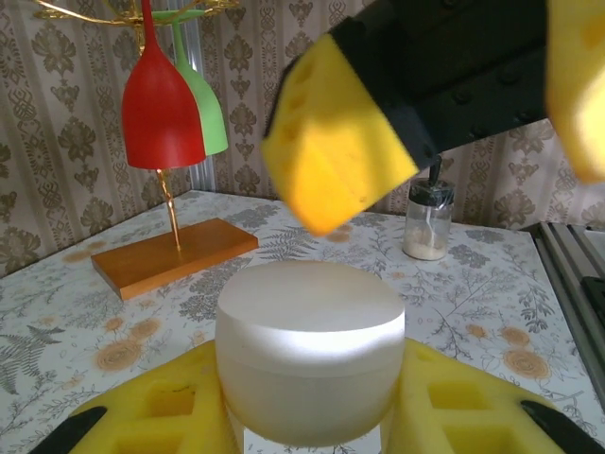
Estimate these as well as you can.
How long would a straight line from the small shaker @ x=427, y=219 to the white charging case @ x=310, y=359 be? (Unit: cm)
49.4 centimetres
I'm wondering how far pixel x=439, y=37 is from pixel x=284, y=252. (Unit: cm)
46.8 centimetres
What depth would a depth sensor at the camera report for the white charging case @ x=310, y=359? (Unit: cm)
5.9 centimetres
What distance separates the small shaker @ x=427, y=219 from the camera? (Unit: cm)
52.0 centimetres
Compute the depth of pixel x=473, y=79 in camera coordinates. (Unit: cm)
12.2 centimetres
Depth to pixel x=284, y=252, please. (Unit: cm)
57.1 centimetres
What's the distance from my viewpoint to pixel x=379, y=385? (Unit: cm)
6.3 centimetres
